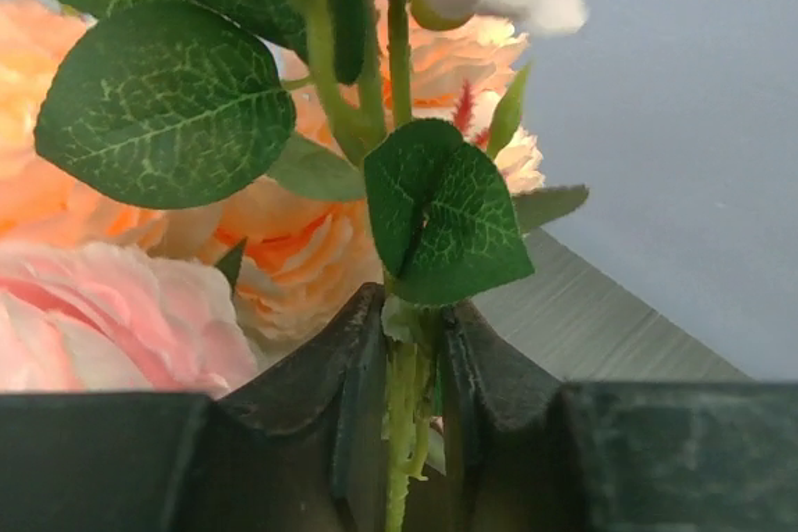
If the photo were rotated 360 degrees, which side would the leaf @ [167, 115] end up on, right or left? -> Left.
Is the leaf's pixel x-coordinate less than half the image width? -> Yes.
